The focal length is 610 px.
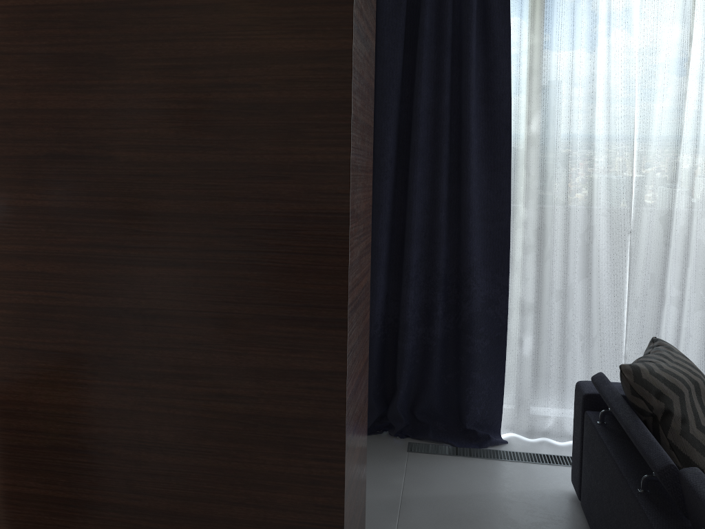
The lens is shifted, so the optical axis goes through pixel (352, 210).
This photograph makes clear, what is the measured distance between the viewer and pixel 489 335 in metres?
3.17

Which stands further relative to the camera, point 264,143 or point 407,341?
point 407,341

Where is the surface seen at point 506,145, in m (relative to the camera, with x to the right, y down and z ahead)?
(0.78, -0.33, 3.09)

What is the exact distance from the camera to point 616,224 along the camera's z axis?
10.1 feet

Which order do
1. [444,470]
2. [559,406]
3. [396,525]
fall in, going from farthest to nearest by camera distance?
[559,406] → [444,470] → [396,525]

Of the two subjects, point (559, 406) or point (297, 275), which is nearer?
point (297, 275)

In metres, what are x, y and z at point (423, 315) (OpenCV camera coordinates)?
(0.37, 0.56, 3.22)

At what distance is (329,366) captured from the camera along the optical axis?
161 centimetres

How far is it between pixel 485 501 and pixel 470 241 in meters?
1.20

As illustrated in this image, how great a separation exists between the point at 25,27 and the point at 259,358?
1.12 meters

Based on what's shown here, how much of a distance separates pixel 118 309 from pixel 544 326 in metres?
2.25

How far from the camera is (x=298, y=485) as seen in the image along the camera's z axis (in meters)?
1.64

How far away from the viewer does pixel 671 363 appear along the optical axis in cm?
224

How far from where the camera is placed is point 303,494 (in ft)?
5.37

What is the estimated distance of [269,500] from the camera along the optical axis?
1654 mm

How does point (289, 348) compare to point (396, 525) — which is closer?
point (289, 348)

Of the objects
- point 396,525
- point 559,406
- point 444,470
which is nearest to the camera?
point 396,525

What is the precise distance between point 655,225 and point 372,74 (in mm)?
1933

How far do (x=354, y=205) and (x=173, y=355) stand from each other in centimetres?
65

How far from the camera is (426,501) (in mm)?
2595

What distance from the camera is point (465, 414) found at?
10.5 feet

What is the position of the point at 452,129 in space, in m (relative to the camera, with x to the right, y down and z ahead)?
(0.52, -0.42, 3.17)

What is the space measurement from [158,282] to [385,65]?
6.11ft
